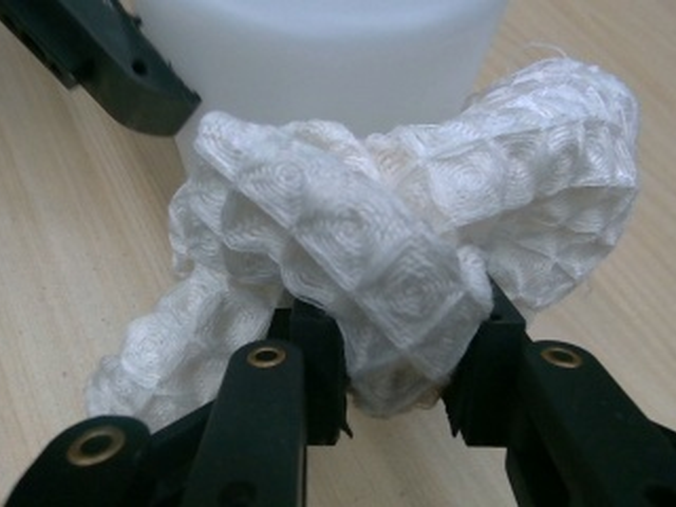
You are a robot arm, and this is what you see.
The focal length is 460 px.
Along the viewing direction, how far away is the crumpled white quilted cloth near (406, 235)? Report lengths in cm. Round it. 7cm
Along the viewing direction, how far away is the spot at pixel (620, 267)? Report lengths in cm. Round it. 20cm
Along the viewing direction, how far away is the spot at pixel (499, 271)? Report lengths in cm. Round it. 9cm
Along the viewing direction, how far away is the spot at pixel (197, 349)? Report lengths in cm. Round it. 9cm
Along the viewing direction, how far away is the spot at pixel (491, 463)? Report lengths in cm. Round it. 16cm
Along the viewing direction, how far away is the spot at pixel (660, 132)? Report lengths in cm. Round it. 24cm
